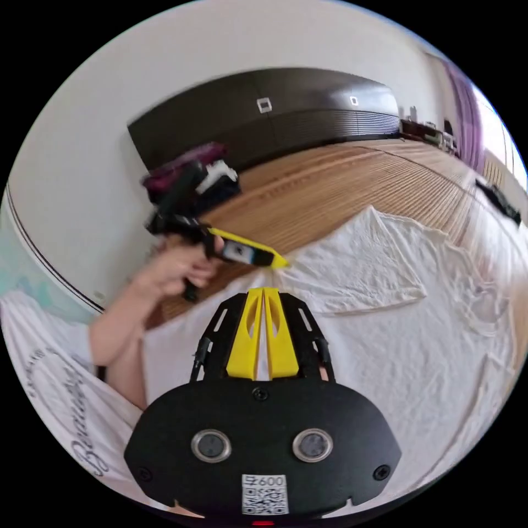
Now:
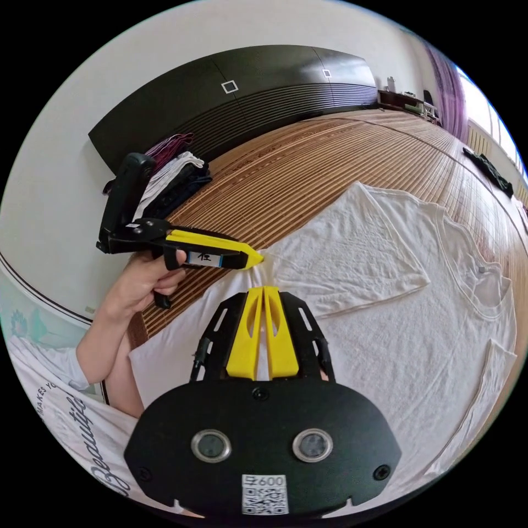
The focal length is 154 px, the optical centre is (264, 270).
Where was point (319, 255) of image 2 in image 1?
[331, 264]
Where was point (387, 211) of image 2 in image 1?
[393, 234]
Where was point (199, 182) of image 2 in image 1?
[229, 192]
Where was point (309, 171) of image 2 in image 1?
[330, 194]
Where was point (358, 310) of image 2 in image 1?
[362, 313]
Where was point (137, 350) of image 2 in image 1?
[148, 330]
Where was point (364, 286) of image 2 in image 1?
[368, 294]
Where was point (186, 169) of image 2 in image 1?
[221, 178]
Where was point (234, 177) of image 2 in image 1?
[261, 193]
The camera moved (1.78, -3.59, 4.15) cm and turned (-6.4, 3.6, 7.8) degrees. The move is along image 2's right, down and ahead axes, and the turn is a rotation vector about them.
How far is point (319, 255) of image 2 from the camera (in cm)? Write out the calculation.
Match in image 1: (331, 264)
Lens distortion: small
Without the rotation = (331, 264) rotated by (6.4, -3.6, -7.8) degrees = (318, 239)
Disparity in y = 239 - 255 = -16 px
Pixels from centre = 239 - 270 = -31 px
Depth = (focal length * move down - pixels from centre * move ahead) / disparity = (154 * (-3.59) - (-31) * 4.15) / (-16) = (-552.86 - (-128.65)) / (-16) = -424.21 / (-16) = 26.5 cm
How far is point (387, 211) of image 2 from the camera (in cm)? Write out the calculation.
Match in image 1: (393, 234)
Lens distortion: too large to triangulate
Estimated depth ≈ 25.1 cm
